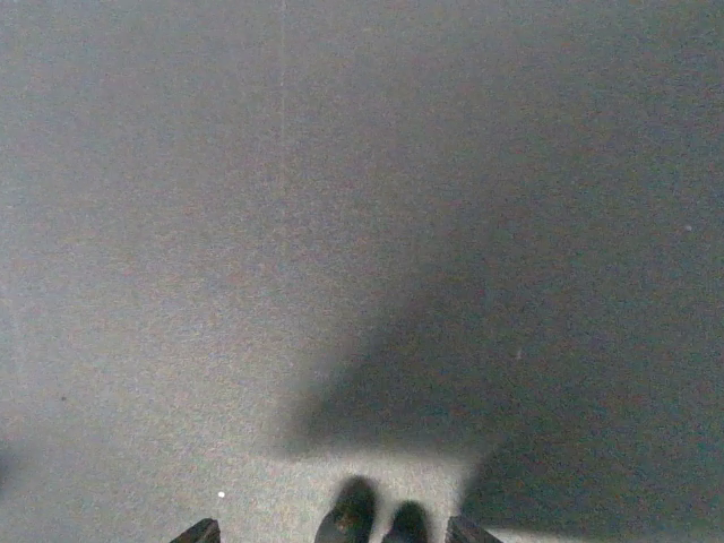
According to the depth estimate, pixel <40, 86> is 15.0 cm from the camera.
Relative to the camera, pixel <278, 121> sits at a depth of 12.7 cm.
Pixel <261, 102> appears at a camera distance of 12.9 cm.
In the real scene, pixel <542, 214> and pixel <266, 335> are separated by 7.3 cm, point to point.
